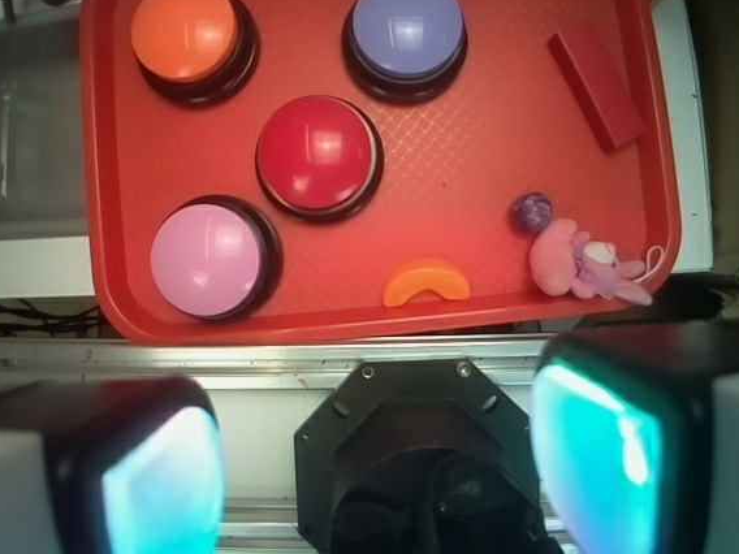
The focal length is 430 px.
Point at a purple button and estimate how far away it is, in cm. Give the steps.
Location: (405, 24)
Opposite edges: (348, 29), (463, 29)
Apparent size = 463 - 348 = 115 px
Actual size ≈ 7.5 cm
Depth = focal length · actual size / apparent size = 430 · 7.5 / 115 = 28.0 cm
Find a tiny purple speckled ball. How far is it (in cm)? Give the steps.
Location: (531, 211)
Opposite edges: (511, 213), (552, 213)
Apparent size = 552 - 511 = 41 px
Actual size ≈ 2.6 cm
Depth = focal length · actual size / apparent size = 430 · 2.6 / 41 = 27.3 cm
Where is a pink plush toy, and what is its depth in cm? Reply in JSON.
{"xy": [578, 263], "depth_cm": 27.6}
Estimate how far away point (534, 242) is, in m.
0.302
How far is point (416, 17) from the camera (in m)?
0.269
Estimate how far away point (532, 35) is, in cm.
30.6
